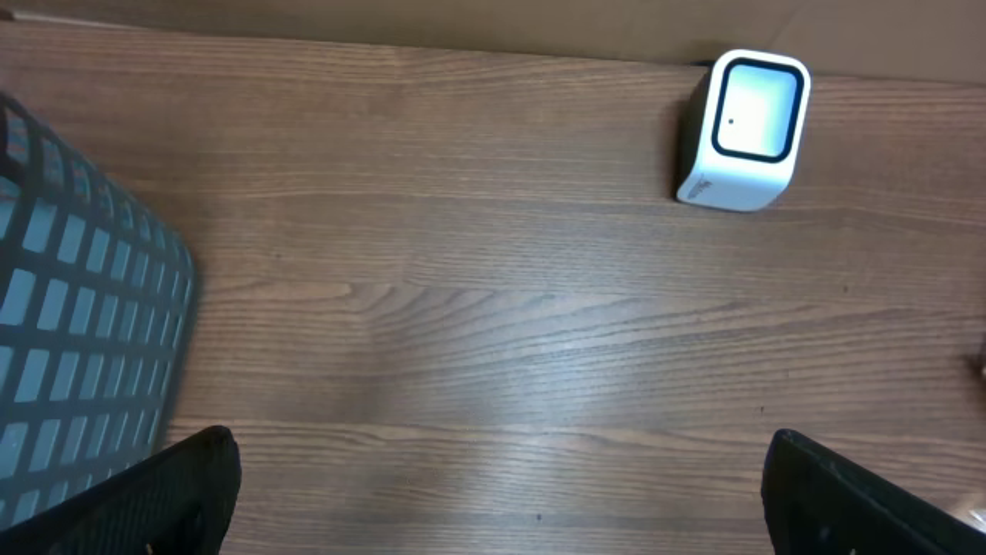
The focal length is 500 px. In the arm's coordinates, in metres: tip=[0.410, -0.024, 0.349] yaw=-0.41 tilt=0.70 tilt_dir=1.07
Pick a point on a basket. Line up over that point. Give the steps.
Basket: at (77, 355)
Going straight down, the gripper lands at: (460, 413)
Offset right in the picture ≈ -0.220 m
Offset up in the picture ≈ 0.032 m
Picture right, in the arm's axes = (cos(yaw), sin(yaw)) = (cos(-0.41), sin(-0.41)) = (0.917, -0.399)
Picture up, in the arm's axes = (-sin(yaw), cos(yaw)) = (0.399, 0.917)
Move = offset right × picture right + offset up × picture up = -0.220 × (0.917, -0.399) + 0.032 × (0.399, 0.917) = (-0.189, 0.117) m
Target = tip + move = (0.410, -0.024) + (-0.189, 0.117) = (0.221, 0.093) m
Distance to move = √((-0.189)² + 0.117²) = 0.222 m
Already lined up (within 0.02 m)? 0.222 ≥ 0.02, so no
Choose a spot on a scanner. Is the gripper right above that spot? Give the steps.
Scanner: at (744, 131)
Going straight down, the gripper lands at: (460, 413)
Offset right in the picture ≈ 0.241 m
Offset up in the picture ≈ 0.242 m
Picture right, in the arm's axes = (cos(yaw), sin(yaw)) = (cos(-0.41), sin(-0.41)) = (0.917, -0.399)
Picture up, in the arm's axes = (-sin(yaw), cos(yaw)) = (0.399, 0.917)
Move = offset right × picture right + offset up × picture up = 0.241 × (0.917, -0.399) + 0.242 × (0.399, 0.917) = (0.318, 0.126) m
Target = tip + move = (0.410, -0.024) + (0.318, 0.126) = (0.728, 0.102) m
Distance to move = √(0.318² + 0.126²) = 0.342 m
Lined up (within 0.02 m)? 0.342 ≥ 0.02, so no
